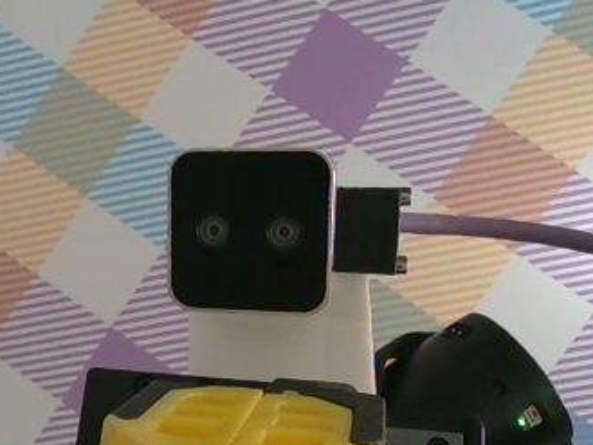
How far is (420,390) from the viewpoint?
0.245 metres

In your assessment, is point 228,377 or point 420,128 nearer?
point 228,377

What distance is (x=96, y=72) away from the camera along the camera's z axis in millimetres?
657

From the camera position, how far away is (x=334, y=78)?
0.670 metres

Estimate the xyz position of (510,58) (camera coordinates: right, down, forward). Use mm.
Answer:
(186, -143, 679)

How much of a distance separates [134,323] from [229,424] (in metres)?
0.541

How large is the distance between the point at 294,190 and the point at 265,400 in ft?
0.186

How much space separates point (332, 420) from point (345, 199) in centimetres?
6.5

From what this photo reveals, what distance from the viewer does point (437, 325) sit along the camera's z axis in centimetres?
66.6

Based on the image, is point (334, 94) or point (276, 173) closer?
point (276, 173)

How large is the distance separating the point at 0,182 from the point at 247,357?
53.2cm

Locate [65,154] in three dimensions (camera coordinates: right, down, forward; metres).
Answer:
(-0.217, -0.065, 0.652)

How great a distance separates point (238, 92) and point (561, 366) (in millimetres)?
383

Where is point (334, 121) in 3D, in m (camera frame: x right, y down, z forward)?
(0.032, -0.090, 0.668)

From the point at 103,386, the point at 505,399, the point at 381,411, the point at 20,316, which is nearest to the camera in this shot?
the point at 381,411

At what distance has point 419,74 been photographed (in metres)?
0.674

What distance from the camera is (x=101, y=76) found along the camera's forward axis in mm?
657

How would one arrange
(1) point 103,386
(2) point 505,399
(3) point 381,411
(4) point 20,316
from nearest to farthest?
1. (3) point 381,411
2. (1) point 103,386
3. (2) point 505,399
4. (4) point 20,316

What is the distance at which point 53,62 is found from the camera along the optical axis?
25.77 inches

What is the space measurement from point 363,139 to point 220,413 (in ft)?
1.797

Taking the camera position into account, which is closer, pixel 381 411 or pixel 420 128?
pixel 381 411

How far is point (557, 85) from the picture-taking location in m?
0.681

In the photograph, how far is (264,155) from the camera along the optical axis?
18.3 centimetres
